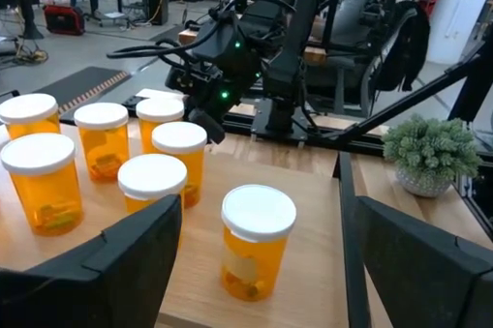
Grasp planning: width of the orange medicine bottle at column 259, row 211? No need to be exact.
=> The orange medicine bottle at column 259, row 211 measures 0.04 m across.
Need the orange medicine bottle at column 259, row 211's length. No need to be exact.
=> In the real world, the longest dimension of the orange medicine bottle at column 259, row 211 is about 0.08 m.
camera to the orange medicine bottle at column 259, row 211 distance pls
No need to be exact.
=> The distance between the lens and the orange medicine bottle at column 259, row 211 is 0.19 m.
